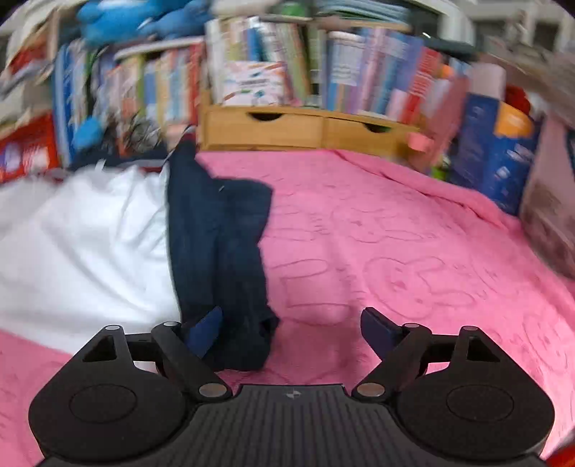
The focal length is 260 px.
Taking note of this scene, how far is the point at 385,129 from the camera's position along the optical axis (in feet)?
1.736

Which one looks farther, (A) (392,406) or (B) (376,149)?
(B) (376,149)

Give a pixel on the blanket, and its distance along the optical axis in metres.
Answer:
[413, 252], 0.256 metres

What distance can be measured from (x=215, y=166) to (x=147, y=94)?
0.273 m

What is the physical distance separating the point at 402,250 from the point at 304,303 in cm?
12.8

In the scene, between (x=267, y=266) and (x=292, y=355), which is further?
(x=267, y=266)

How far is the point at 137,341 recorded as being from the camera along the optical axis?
0.076m

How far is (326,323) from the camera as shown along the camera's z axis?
6.88 inches

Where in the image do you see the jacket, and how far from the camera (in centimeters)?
[83,237], 17.1 centimeters

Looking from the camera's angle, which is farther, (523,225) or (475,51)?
(475,51)

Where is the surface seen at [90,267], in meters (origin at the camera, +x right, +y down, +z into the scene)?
(-0.147, 0.016, 0.155)

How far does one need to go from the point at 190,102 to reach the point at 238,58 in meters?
0.139

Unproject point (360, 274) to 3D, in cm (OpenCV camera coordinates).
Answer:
(5.6, 2.3, 21.8)

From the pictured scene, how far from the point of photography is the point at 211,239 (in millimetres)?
173

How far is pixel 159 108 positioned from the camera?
1.542ft

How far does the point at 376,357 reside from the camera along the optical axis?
0.495ft

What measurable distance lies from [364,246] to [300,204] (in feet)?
0.324

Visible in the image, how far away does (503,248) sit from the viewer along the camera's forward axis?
0.920 ft

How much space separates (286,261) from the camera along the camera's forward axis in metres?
0.226
